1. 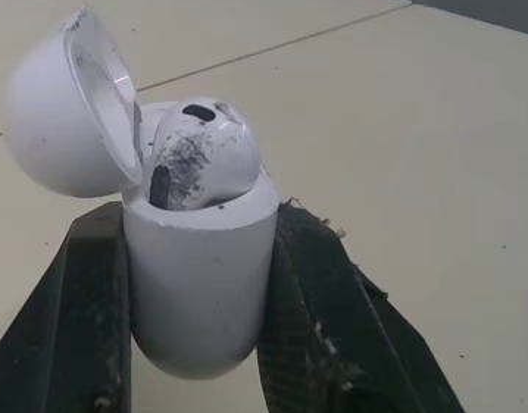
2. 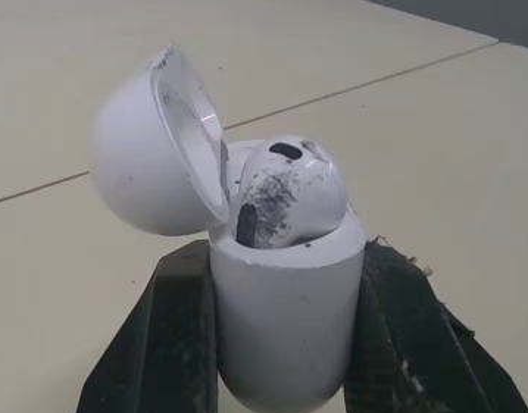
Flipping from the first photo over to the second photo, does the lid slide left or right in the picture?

right

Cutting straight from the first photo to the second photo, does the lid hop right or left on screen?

right

